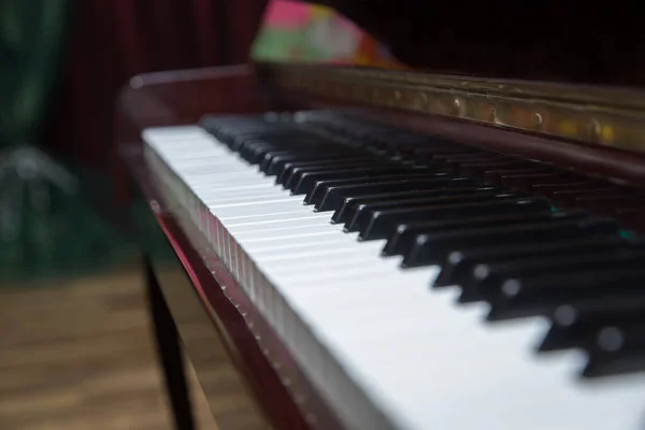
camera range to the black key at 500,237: 41.2 cm
